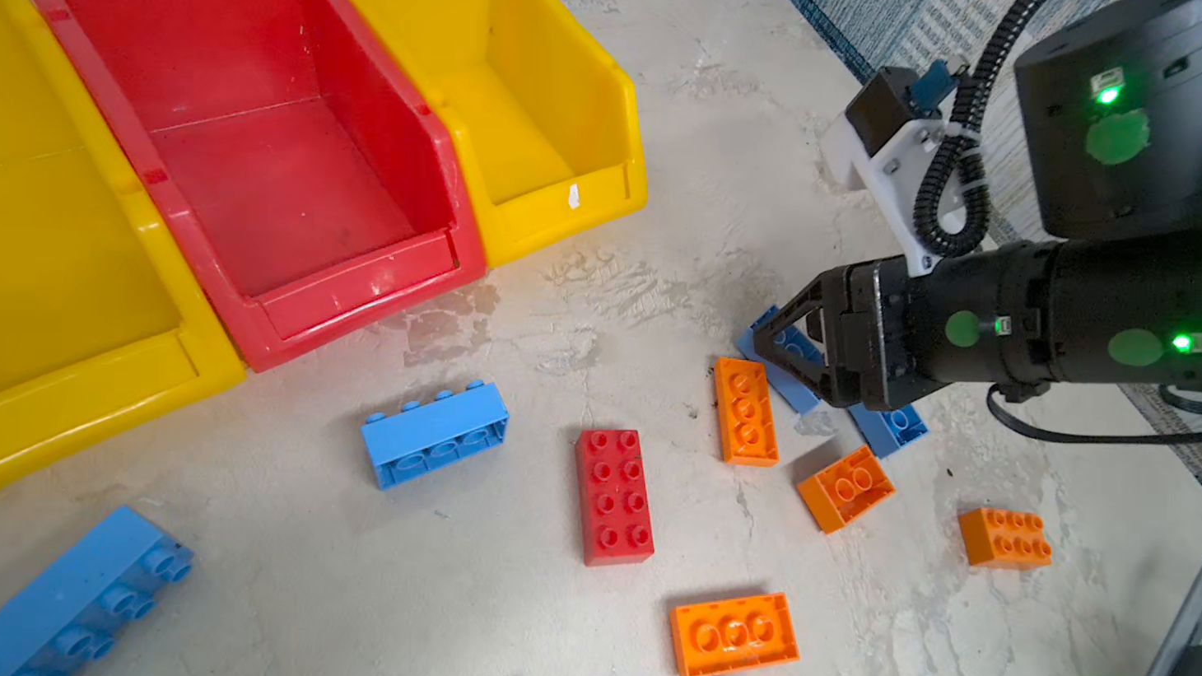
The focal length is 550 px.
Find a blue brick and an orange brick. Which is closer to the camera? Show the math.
Blue brick: at (55, 628), depth ≈ 18.6 cm
Orange brick: at (730, 635), depth ≈ 28.1 cm
Depths: 18.6 < 28.1
Closer to the camera: blue brick
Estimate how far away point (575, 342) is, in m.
0.329
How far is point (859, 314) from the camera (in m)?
0.274
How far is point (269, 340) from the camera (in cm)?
23.9
